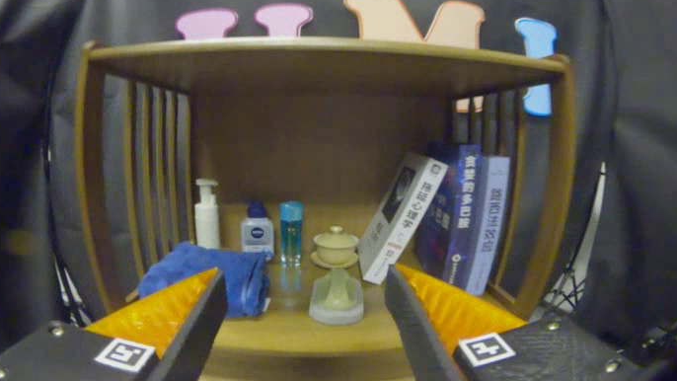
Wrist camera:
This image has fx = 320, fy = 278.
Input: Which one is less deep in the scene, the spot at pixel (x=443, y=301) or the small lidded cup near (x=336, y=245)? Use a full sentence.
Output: Out of the spot at pixel (x=443, y=301) and the small lidded cup near (x=336, y=245), closest to the camera is the spot at pixel (x=443, y=301).
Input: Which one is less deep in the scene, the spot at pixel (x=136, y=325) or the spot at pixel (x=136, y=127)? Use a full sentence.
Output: Out of the spot at pixel (x=136, y=325) and the spot at pixel (x=136, y=127), closest to the camera is the spot at pixel (x=136, y=325).
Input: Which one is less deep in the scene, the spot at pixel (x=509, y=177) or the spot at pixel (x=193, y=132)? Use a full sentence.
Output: Out of the spot at pixel (x=509, y=177) and the spot at pixel (x=193, y=132), closest to the camera is the spot at pixel (x=509, y=177).
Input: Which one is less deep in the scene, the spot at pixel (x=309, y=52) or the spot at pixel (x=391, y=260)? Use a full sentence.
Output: Out of the spot at pixel (x=309, y=52) and the spot at pixel (x=391, y=260), closest to the camera is the spot at pixel (x=309, y=52).
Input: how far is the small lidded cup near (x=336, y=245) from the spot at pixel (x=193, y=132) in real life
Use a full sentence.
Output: The distance from the spot at pixel (x=193, y=132) to the small lidded cup near (x=336, y=245) is 380 mm.
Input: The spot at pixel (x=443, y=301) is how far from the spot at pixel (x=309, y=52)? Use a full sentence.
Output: The distance from the spot at pixel (x=309, y=52) to the spot at pixel (x=443, y=301) is 268 mm.
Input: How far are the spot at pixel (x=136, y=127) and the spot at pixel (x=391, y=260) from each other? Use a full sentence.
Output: The spot at pixel (x=391, y=260) lies at a distance from the spot at pixel (x=136, y=127) of about 461 mm.
